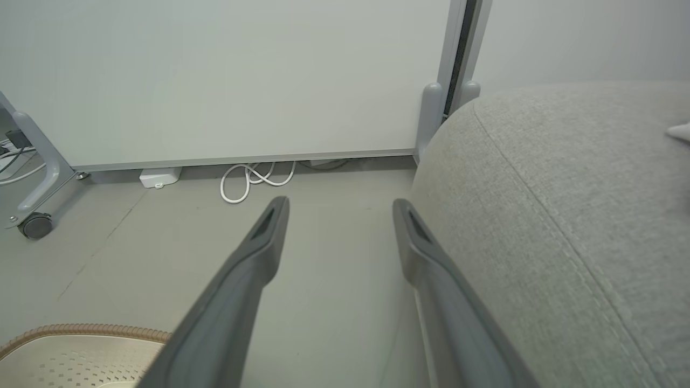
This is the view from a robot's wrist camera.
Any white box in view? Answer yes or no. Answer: Yes.
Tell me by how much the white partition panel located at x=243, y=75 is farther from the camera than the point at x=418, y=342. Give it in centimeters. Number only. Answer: 12.9
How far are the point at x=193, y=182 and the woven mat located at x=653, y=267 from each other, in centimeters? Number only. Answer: Not in view.
